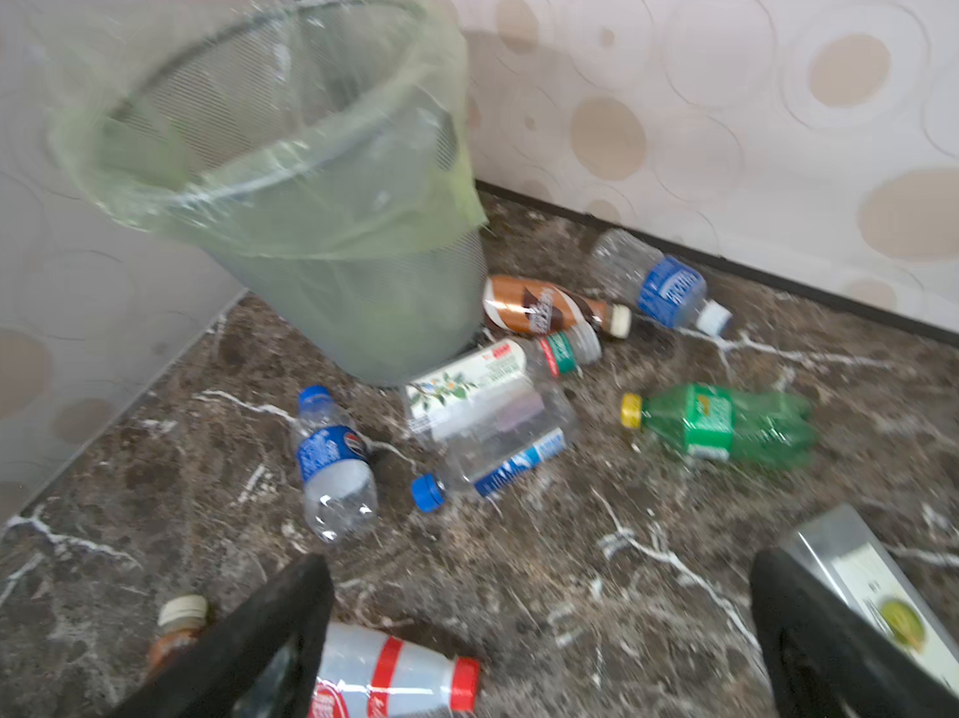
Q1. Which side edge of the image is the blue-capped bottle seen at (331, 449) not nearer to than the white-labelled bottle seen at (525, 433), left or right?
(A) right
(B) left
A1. A

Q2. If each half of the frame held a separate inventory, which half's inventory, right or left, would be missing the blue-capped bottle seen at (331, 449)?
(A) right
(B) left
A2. A

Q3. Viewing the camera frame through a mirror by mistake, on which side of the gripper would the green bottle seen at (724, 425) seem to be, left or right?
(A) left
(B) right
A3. A

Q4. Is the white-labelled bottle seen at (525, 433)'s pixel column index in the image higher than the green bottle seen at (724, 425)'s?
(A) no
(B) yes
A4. A

